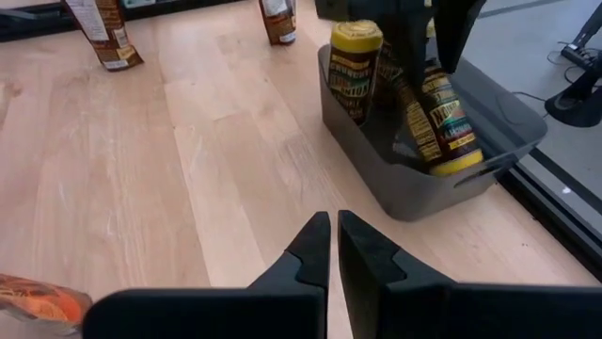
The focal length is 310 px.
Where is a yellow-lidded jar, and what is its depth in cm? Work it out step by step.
Location: (356, 38)
Opposite edges: (329, 69), (373, 73)
Apparent size = √((373 − 329)² + (73 − 69)²) = 44 px
Real size ≈ 4.2 cm
Distance from the camera = focal length × real size / apparent size = 310 × 4.2 / 44 = 29.6 cm
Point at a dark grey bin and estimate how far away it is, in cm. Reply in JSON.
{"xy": [412, 193], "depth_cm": 24.4}
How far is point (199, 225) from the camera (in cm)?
28.5
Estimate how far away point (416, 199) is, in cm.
24.8
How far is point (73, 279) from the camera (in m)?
0.253
